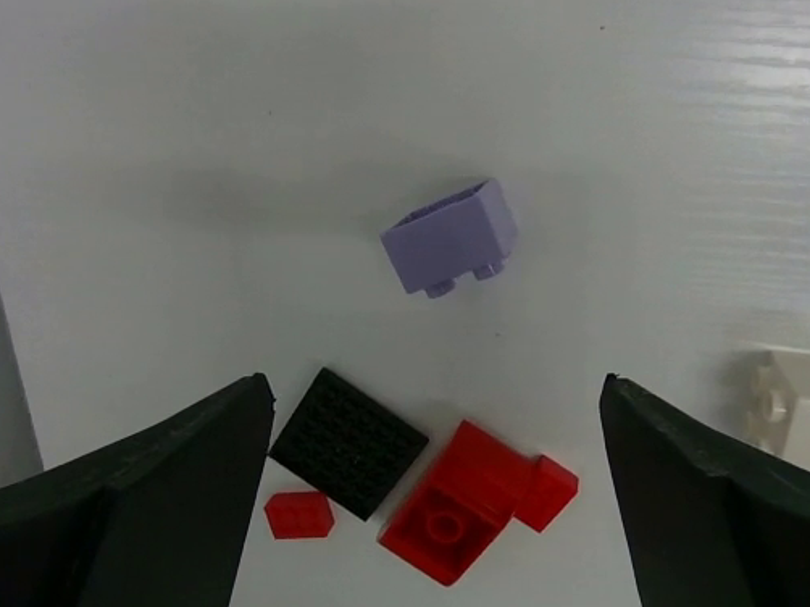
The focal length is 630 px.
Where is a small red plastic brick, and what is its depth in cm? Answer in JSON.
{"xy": [297, 515], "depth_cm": 25.3}
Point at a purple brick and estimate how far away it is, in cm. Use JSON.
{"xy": [465, 233], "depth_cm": 17.6}
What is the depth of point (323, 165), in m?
0.209
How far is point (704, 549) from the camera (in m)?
0.087
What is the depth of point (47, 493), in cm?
8.0
